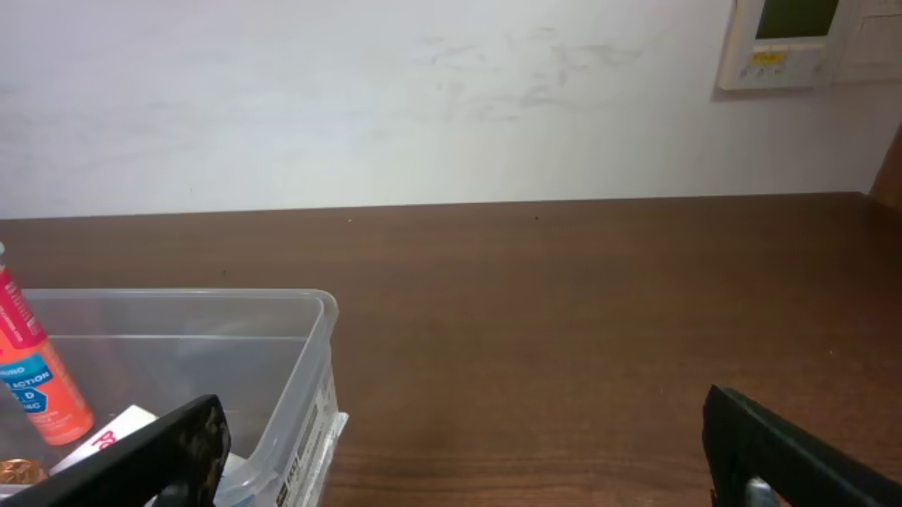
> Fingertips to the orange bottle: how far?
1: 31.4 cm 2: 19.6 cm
1
